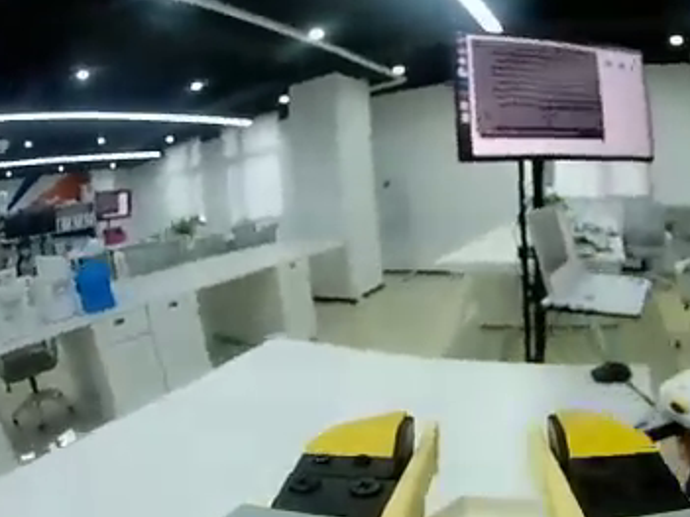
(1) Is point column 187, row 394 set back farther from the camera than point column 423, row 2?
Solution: no
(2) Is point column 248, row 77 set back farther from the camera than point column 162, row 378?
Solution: yes
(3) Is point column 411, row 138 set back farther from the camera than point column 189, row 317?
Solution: yes
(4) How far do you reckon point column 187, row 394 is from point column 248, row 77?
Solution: approximately 4.58 meters
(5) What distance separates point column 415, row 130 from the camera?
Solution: approximately 5.15 meters
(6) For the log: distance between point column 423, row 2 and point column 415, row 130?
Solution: approximately 2.09 meters
